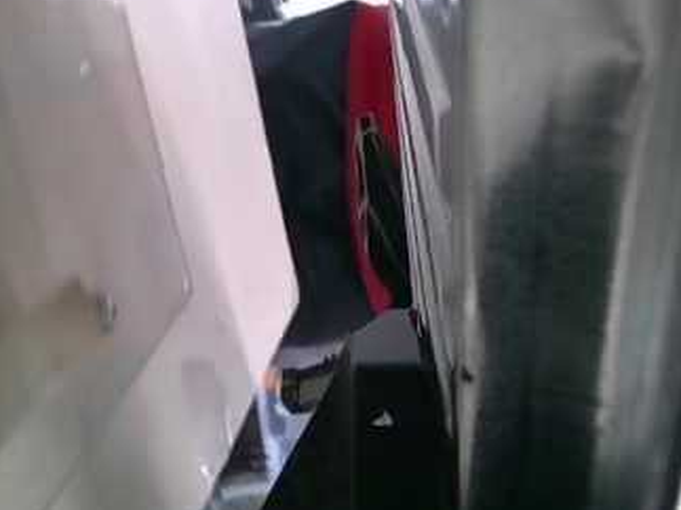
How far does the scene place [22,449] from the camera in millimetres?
222

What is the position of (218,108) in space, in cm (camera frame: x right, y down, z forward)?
(-7.7, -9.2, 52.5)

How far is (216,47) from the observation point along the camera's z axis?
1.822ft

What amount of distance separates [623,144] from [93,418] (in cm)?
24.7

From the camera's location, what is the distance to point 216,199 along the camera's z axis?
478 mm

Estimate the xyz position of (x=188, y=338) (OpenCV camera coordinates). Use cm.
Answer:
(-6.9, 3.8, 38.1)

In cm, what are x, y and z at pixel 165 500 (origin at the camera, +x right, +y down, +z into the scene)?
(-6.6, 9.3, 31.5)

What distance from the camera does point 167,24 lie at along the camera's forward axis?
43.5 centimetres

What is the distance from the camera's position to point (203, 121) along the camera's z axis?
479 mm

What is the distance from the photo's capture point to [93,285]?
28.4cm

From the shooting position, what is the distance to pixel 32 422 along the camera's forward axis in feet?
0.755

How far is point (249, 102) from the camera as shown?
2.178 ft

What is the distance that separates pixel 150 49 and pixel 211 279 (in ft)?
0.398

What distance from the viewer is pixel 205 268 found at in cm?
43.2
